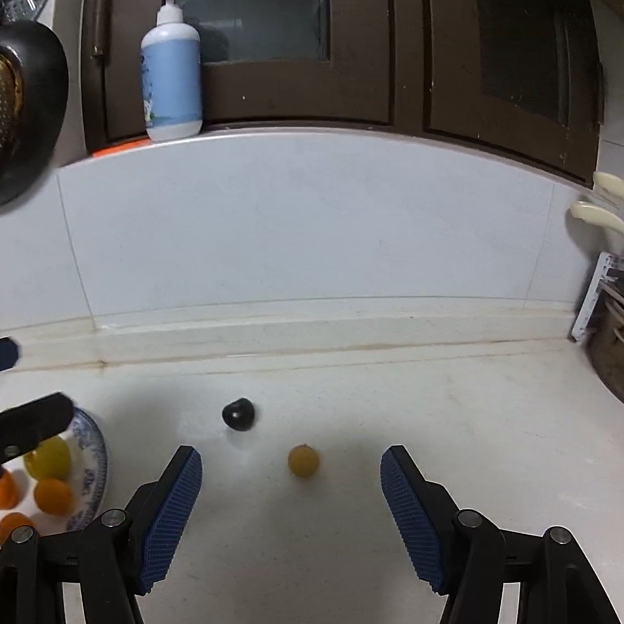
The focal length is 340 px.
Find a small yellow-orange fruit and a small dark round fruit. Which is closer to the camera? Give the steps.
Small yellow-orange fruit: at (304, 461), depth ≈ 25.6 cm
Small dark round fruit: at (238, 414), depth ≈ 29.6 cm
Compare the depths: 25.6 < 29.6
Answer: small yellow-orange fruit
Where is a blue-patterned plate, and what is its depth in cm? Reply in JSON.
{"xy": [95, 449], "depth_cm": 26.9}
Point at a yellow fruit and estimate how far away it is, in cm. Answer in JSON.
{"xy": [49, 457], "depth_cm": 22.7}
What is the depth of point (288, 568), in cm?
20.5
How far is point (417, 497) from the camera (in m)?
0.083
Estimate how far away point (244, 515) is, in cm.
24.0
